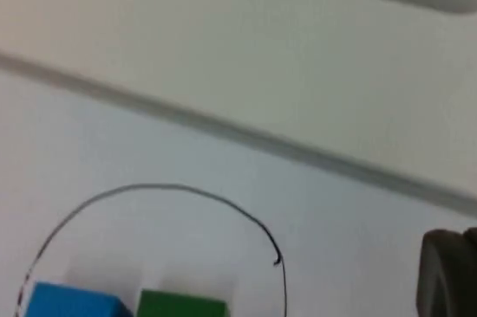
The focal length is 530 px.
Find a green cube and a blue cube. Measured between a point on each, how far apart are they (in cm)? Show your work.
Green cube: pixel (155, 304), depth ≈ 30.9 cm
Blue cube: pixel (53, 300), depth ≈ 31.2 cm
Difference across the image ≈ 6.0 cm
Depth difference = 31.2 - 30.9 = 0.3 cm
Straight-line distance = √(difference across the image² + depth difference²) = √(6.0² + 0.3²) = 6.0 cm
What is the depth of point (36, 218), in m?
0.391
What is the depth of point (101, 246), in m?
0.380
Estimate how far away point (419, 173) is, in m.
0.409
